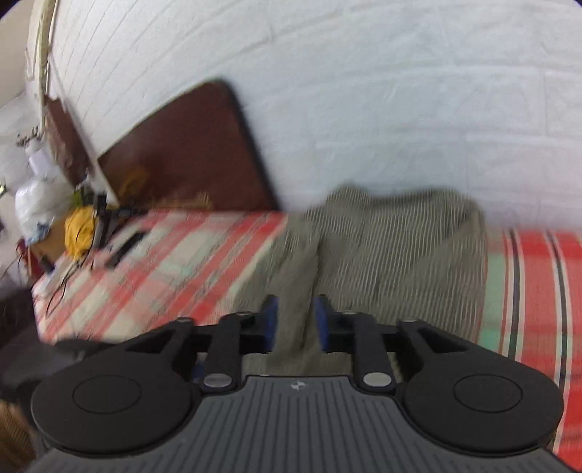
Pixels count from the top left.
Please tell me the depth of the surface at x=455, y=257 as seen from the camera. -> 21.6cm.
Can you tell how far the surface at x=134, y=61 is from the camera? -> 41.2cm.
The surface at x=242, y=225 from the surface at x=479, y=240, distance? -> 35.5cm.
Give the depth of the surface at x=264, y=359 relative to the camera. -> 20.6cm.
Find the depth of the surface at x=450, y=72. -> 20.5cm.
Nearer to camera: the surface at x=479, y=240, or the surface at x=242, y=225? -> The surface at x=479, y=240.
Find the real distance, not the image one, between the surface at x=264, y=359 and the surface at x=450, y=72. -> 32.0cm.
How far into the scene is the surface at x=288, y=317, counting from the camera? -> 23.4cm.
